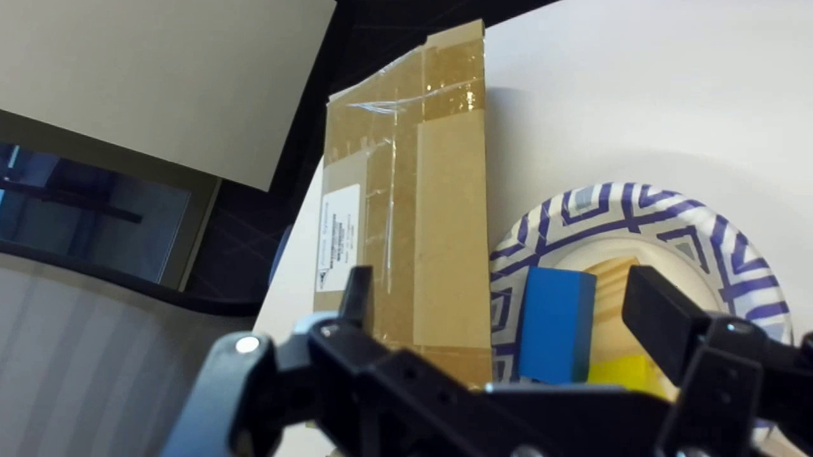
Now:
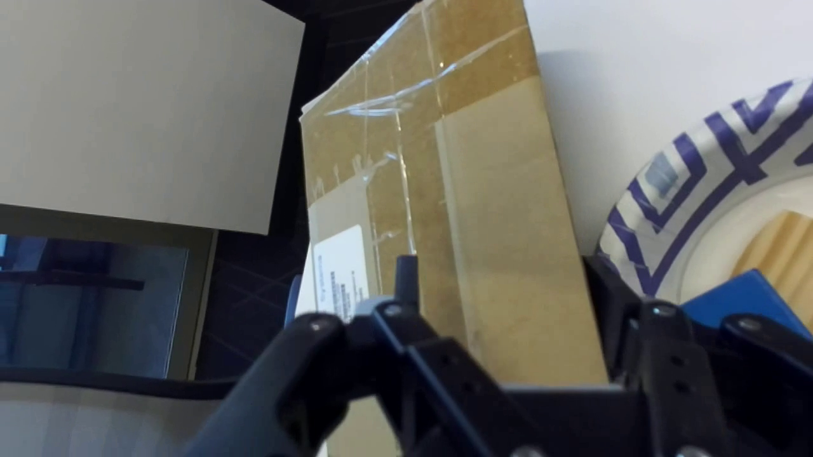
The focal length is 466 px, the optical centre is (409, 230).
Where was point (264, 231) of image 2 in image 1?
[265, 188]
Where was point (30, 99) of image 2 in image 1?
[76, 29]
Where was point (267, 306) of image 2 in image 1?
[255, 257]
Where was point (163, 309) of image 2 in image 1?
[157, 244]
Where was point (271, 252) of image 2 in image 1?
[267, 209]
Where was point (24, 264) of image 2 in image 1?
[31, 179]
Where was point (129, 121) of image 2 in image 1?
[160, 64]
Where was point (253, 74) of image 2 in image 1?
[280, 40]
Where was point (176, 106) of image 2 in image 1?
[205, 59]
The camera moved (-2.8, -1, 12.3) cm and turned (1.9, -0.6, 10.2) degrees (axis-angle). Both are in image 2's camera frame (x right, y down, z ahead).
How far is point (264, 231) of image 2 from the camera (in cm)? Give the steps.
In image 1: (265, 188)
Lens distortion: small
Without the rotation = (265, 188) rotated by (-1.9, 0.6, -10.2) degrees = (267, 229)
Parallax in x = 267 − 264 = 3 px, too small to triangulate
Depth ≈ 158.3 cm
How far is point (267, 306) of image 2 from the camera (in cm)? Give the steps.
In image 1: (255, 257)
Lens distortion: small
Without the rotation = (255, 257) rotated by (-1.9, 0.6, -10.2) degrees = (268, 299)
Parallax in y = 299 − 306 = -7 px, too small to triangulate
Depth ≈ 176.8 cm
